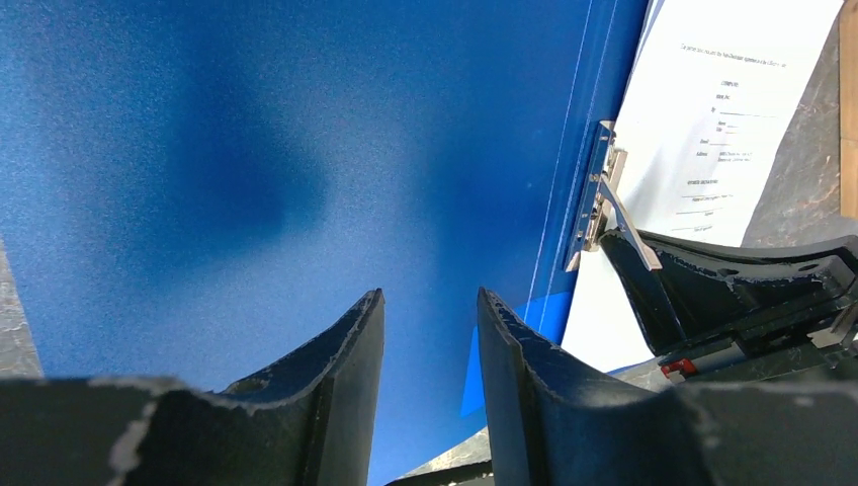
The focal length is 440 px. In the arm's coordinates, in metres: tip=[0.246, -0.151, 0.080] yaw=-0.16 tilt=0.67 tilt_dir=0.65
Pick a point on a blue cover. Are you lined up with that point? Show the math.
Blue cover: pixel (275, 156)
Going straight down, the gripper lands at: (357, 229)
Offset right in the picture ≈ -0.033 m
Offset up in the picture ≈ 0.038 m
Picture right, in the arm's axes = (cos(yaw), sin(yaw)) = (cos(-0.16), sin(-0.16)) = (0.987, -0.159)
Picture up, in the arm's axes = (-sin(yaw), cos(yaw)) = (0.159, 0.987)
Move = offset right × picture right + offset up × picture up = -0.033 × (0.987, -0.159) + 0.038 × (0.159, 0.987) = (-0.027, 0.043) m
New position = tip + move = (0.246, -0.151) + (-0.027, 0.043) = (0.219, -0.108) m
Distance to move = √((-0.027)² + 0.043²) = 0.051 m
Lined up (within 0.02 m)? 0.051 ≥ 0.02, so no
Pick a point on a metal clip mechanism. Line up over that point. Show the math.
Metal clip mechanism: pixel (600, 197)
Going straight down, the gripper lands at: (357, 229)
Offset right in the picture ≈ 0.156 m
Offset up in the picture ≈ -0.006 m (measured parallel to the ground, though from here the point appears above the landing spot)
Picture right, in the arm's axes = (cos(yaw), sin(yaw)) = (cos(-0.16), sin(-0.16)) = (0.987, -0.159)
Picture up, in the arm's axes = (-sin(yaw), cos(yaw)) = (0.159, 0.987)
Move = offset right × picture right + offset up × picture up = 0.156 × (0.987, -0.159) + (-0.006) × (0.159, 0.987) = (0.153, -0.031) m
New position = tip + move = (0.246, -0.151) + (0.153, -0.031) = (0.399, -0.182) m
Distance to move = √(0.153² + (-0.031)²) = 0.156 m
Already lined up (within 0.02 m)? 0.156 ≥ 0.02, so no
